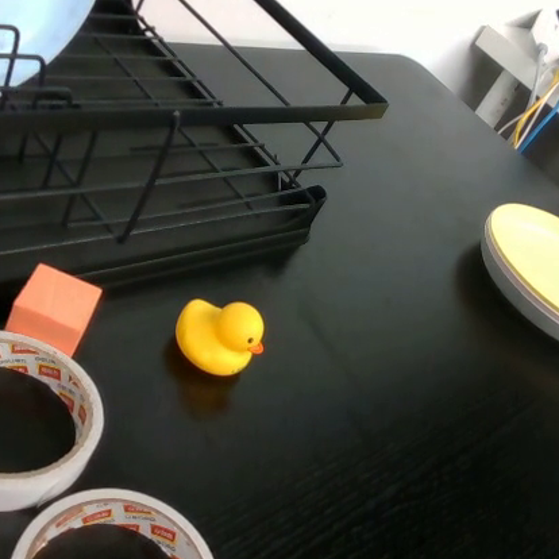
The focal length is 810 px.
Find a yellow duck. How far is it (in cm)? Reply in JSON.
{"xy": [220, 338], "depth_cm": 49.8}
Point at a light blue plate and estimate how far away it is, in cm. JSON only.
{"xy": [46, 0], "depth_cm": 53.0}
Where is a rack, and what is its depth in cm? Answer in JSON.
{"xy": [105, 166], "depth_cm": 61.4}
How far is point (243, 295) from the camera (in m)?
0.585
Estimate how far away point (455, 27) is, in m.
1.241
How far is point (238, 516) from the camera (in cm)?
43.9
